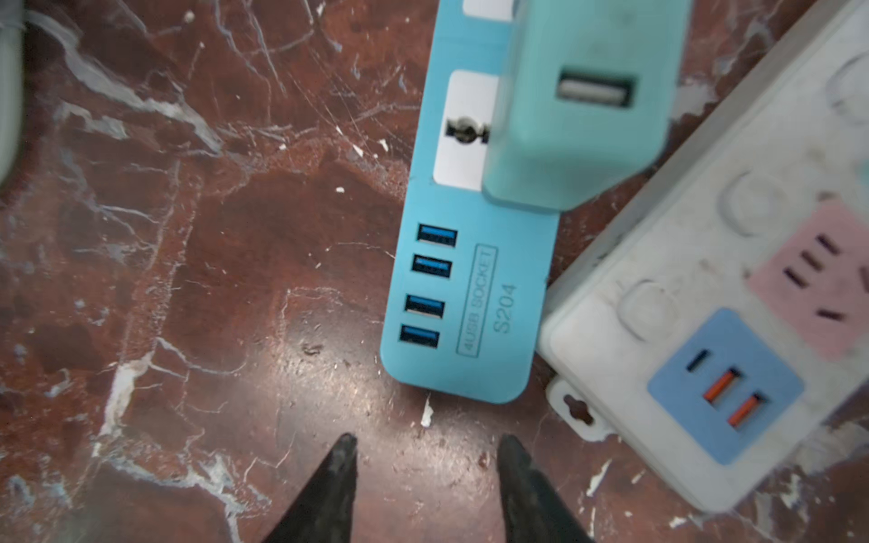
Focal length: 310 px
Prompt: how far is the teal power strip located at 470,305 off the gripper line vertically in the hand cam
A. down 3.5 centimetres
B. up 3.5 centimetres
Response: B.

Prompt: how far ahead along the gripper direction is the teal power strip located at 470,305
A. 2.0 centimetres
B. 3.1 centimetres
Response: A.

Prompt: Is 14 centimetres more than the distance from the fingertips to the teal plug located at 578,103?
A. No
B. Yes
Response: B.

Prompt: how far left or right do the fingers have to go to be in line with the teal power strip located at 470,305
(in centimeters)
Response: Right 1.6 centimetres.

